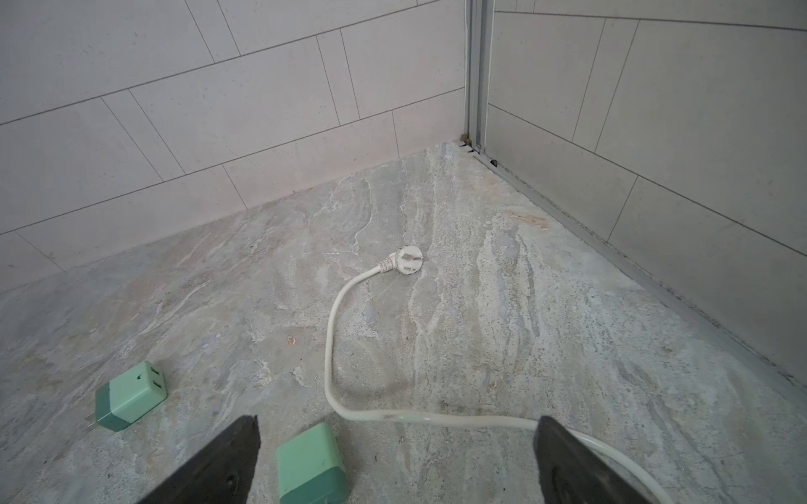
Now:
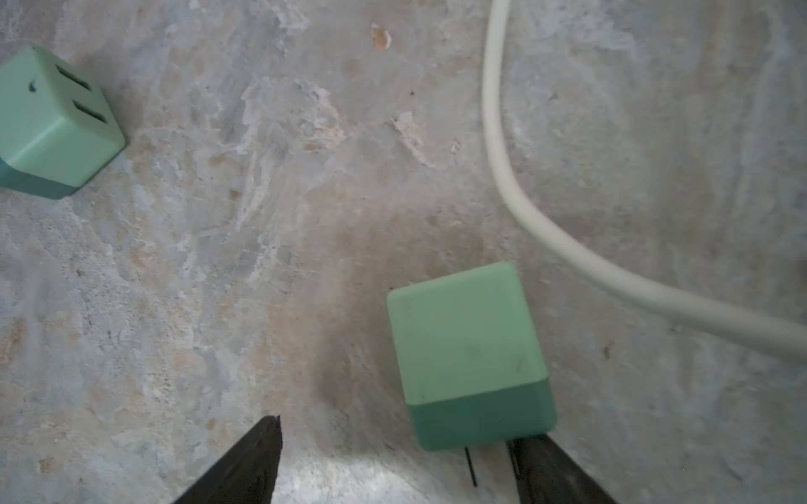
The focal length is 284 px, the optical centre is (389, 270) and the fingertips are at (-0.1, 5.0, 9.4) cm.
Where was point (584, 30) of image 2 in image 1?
[361, 331]
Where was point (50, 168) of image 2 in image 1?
[127, 413]
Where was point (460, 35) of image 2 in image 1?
[320, 337]
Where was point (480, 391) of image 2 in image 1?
[306, 478]
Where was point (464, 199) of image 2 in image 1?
[318, 398]
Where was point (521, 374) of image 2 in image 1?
[323, 467]
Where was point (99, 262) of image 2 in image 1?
[125, 466]
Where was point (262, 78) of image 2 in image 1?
[240, 360]
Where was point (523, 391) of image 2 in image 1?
[323, 475]
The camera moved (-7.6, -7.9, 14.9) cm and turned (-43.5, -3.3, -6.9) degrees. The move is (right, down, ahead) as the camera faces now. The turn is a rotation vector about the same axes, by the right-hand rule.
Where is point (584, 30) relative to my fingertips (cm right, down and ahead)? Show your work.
Same point in image 1: (361, 331)
Lens distortion: small
Without the rotation = (361, 331) rotated by (43.5, 3.3, 6.9) degrees = (382, 94)
Parallax in x = 382 − 584 = -202 px
Pixels from centre = 382 − 389 = -7 px
Depth = (focal length × move right − pixels from centre × move ahead) / parallax = (284 × (-7.6) − (-7) × 14.9) / (-202) = (-2158.4 − (-104.3)) / (-202) = -2054.1 / (-202) = 10.2 cm
Right of the camera ≈ 7.0 cm
Down from the camera ≈ -8.1 cm
From the fingertips = (right, down, depth) − fingertips = (7.0, -8.1, 10.2) − (-0.1, 5.0, 9.4) = (7.1, -13.1, 0.8) cm
Between the fingers? no
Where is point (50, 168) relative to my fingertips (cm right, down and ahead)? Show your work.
Same point in image 1: (127, 413)
Lens distortion: small, but non-square pixels can throw off triangulation
Depth by eye ≈ 12.2 cm
Right of the camera ≈ -14.5 cm
Down from the camera ≈ -4.2 cm
From the fingertips = (right, down, depth) − fingertips = (-14.5, -4.2, 12.2) − (-0.1, 5.0, 9.4) = (-14.4, -9.2, 2.8) cm
Between the fingers? no
